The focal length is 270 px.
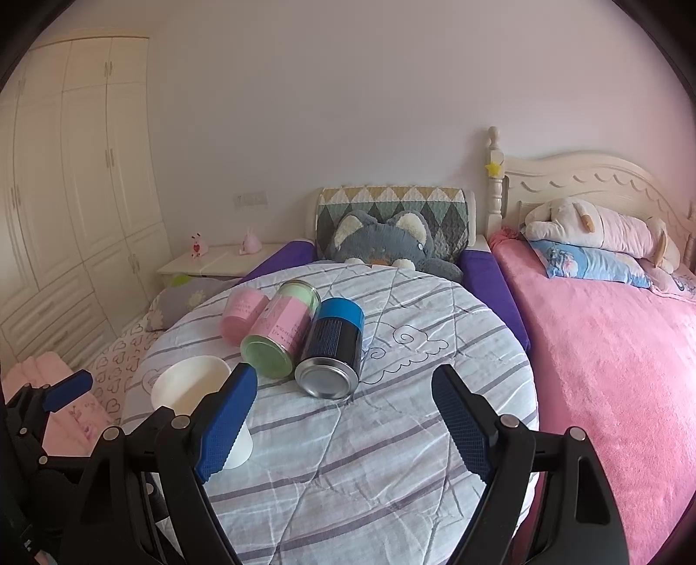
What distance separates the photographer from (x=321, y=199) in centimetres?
119.1

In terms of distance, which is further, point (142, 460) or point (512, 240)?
point (512, 240)

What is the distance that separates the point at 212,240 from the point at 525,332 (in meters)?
1.85

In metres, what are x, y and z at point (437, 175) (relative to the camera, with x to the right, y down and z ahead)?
(0.442, -0.569, 1.104)

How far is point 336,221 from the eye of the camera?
1.16 metres

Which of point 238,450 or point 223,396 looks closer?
point 223,396

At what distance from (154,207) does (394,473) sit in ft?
7.50

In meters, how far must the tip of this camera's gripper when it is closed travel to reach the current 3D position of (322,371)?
0.12

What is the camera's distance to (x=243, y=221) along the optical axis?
1550mm

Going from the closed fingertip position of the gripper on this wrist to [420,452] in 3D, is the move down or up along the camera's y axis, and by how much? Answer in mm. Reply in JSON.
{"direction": "down", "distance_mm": 98}

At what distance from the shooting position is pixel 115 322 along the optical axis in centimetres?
141.5

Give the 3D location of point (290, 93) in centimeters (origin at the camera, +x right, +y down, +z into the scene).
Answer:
(-27.3, -106.7, 108.1)

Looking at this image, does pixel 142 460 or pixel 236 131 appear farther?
pixel 236 131

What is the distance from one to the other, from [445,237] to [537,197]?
0.54 metres

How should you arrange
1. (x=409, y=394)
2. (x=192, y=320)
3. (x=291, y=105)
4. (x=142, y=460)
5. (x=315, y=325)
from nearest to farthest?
(x=142, y=460) → (x=409, y=394) → (x=315, y=325) → (x=192, y=320) → (x=291, y=105)

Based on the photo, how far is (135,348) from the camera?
1.06 m

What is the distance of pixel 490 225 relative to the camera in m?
1.08

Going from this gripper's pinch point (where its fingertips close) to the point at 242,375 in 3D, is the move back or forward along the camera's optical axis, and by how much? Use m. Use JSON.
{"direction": "back", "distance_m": 0.029}

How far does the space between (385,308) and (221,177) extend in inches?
60.23

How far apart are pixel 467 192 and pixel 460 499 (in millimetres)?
1176

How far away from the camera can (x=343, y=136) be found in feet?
3.74

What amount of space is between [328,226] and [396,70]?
84.4 centimetres

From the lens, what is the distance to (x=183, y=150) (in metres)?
1.41

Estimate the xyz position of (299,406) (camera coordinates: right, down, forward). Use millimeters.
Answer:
(-45, 115, 265)

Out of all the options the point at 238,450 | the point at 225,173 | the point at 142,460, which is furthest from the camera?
the point at 225,173

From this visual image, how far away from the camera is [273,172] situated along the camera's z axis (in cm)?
134.0

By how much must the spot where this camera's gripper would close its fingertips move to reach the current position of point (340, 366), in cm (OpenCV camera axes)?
(-0.3, 2.7, 11.8)
